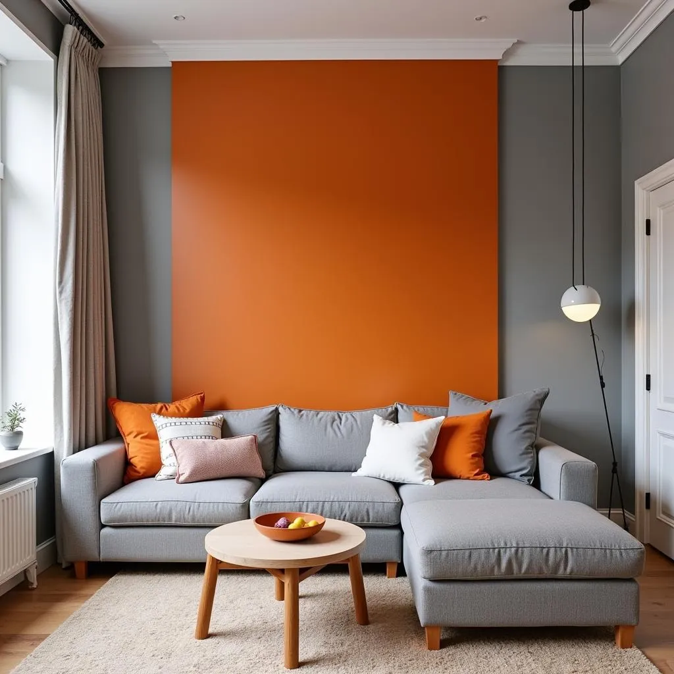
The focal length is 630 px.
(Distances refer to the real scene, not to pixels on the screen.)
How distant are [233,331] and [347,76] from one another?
1818mm

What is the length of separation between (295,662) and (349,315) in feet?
7.36

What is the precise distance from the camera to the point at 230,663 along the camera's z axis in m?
2.35

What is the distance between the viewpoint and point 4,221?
12.0 ft

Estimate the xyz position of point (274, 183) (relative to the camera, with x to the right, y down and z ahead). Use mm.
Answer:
(-405, -1001, 4129)

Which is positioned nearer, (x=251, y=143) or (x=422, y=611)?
(x=422, y=611)

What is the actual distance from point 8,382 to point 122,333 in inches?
29.9

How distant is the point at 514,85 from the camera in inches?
163

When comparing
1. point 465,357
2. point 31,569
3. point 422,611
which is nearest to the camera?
point 422,611

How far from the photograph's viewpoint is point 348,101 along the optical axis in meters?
4.12

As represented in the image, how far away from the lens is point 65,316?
11.6 feet

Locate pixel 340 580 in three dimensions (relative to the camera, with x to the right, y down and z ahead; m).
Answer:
(0.02, 1.22, 3.16)

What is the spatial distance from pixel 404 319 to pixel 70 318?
2.00m

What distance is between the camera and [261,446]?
378cm

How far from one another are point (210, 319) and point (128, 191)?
39.3 inches

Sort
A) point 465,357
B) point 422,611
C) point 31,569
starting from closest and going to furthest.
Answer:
point 422,611 → point 31,569 → point 465,357

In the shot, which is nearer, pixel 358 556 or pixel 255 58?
pixel 358 556

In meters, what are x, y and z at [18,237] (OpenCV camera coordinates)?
(-1.84, -0.57, 3.66)

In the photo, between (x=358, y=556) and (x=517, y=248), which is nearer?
(x=358, y=556)

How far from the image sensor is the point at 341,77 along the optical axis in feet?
13.5

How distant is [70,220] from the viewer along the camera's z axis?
11.8 ft

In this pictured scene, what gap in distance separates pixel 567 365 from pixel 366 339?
131cm

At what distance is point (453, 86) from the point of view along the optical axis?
4.11m
